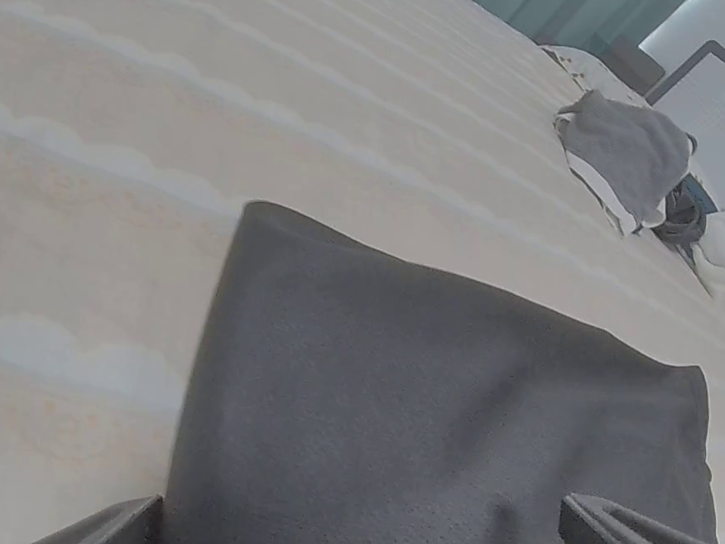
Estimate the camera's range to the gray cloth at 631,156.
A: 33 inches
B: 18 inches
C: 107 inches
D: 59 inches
B

